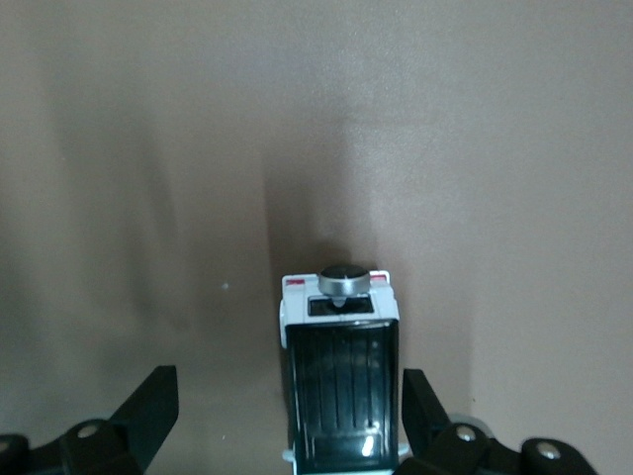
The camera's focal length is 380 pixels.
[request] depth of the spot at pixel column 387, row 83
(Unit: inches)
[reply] roughly 7 inches
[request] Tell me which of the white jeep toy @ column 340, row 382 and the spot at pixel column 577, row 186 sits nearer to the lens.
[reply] the white jeep toy @ column 340, row 382
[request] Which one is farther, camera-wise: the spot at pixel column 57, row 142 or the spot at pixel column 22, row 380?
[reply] the spot at pixel column 22, row 380
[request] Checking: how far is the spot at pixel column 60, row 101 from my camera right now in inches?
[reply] roughly 7 inches
